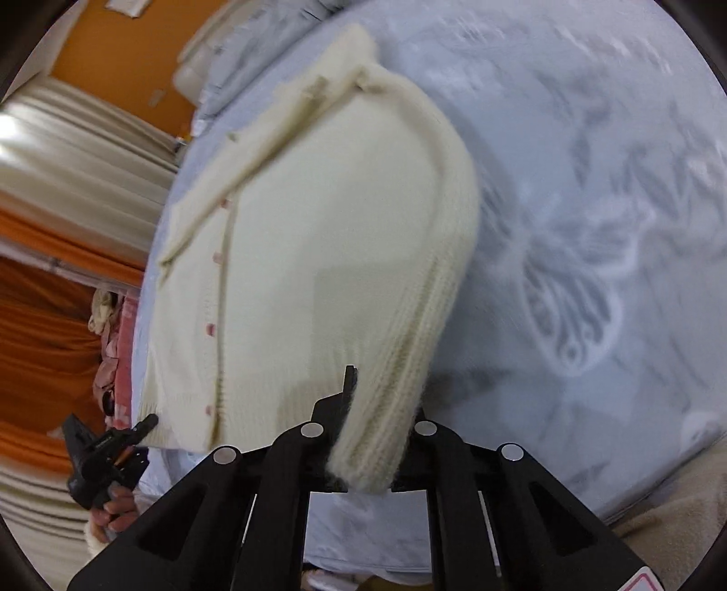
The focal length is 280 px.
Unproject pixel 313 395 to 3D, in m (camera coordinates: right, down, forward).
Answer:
(-0.028, 0.049, 0.151)

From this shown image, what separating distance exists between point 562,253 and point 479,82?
0.152 m

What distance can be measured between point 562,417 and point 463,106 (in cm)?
19.4

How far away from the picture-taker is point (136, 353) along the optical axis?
0.504 meters

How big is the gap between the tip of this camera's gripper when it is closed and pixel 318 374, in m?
0.036

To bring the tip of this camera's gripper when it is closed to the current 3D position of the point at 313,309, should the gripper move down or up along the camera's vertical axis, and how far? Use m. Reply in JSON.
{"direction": "up", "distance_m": 0.035}

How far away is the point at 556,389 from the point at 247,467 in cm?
11.3

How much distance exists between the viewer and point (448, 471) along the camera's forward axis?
6.2 centimetres

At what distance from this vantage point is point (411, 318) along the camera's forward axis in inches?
3.89

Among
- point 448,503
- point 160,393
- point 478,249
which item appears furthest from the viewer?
point 160,393

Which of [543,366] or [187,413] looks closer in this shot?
[543,366]

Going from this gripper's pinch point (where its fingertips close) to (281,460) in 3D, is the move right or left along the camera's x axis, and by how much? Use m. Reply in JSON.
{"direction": "left", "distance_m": 0.023}

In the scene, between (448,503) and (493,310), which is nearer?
(448,503)

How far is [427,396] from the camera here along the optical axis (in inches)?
4.76

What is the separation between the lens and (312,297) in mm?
171

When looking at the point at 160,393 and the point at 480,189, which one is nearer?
the point at 480,189

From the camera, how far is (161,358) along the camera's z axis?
31.9 centimetres

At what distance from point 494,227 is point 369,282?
0.230 feet

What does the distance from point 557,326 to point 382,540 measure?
140 mm

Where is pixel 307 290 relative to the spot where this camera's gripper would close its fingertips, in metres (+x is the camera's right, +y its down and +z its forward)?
(-0.037, -0.047, 0.045)

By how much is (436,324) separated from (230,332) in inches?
7.21

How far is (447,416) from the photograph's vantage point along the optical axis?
113 millimetres

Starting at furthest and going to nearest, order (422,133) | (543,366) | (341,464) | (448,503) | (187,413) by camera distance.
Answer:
(187,413), (422,133), (543,366), (341,464), (448,503)

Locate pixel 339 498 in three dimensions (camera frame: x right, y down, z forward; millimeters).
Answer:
(-14, 109, 135)

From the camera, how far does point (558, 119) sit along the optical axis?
10.8cm

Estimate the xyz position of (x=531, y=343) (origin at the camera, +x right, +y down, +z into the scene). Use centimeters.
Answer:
(6.8, 1.5, 10.0)

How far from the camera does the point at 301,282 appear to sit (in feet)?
0.592
